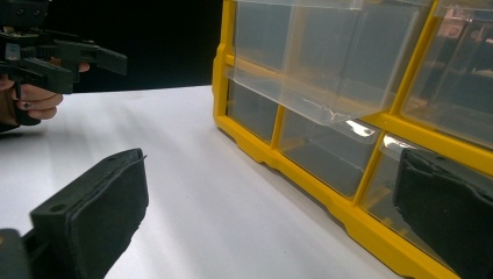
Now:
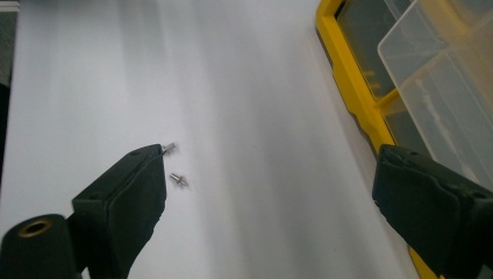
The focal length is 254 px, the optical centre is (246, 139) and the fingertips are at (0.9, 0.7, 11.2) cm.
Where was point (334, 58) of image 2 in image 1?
[235, 136]
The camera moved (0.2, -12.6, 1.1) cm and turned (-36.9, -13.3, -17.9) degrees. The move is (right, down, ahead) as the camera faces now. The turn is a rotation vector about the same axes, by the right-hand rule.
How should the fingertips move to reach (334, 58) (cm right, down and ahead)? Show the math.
Same point in image 1: (235, 136)
Lens distortion: small
With the camera's turn undone = (235, 136) rotated by (36.9, 13.3, 17.9) degrees = (334, -50)
Shift in y = -50 - 58 = -108 px
Pixels from centre = -50 - 139 = -189 px
Depth = (focal length · move down - pixels from centre · move ahead) / shift = (254 · (-12.6) - (-189) · 1.1) / (-108) = (-3200.4 - (-207.9)) / (-108) = -2992.5 / (-108) = 27.7 cm
Right of the camera = (x - centre x) · depth / focal length = (334 - 246) · 27.7 / 254 = 9.6 cm
Down from the camera = (y - centre y) · depth / focal length = (58 - 139) · 27.7 / 254 = -8.8 cm
From the fingertips = (right, down, depth) - fingertips = (9.6, -8.8, 27.7) - (0.9, 0.7, 11.2) = (8.7, -9.5, 16.5) cm
Would the fingertips close on that exact spot? no
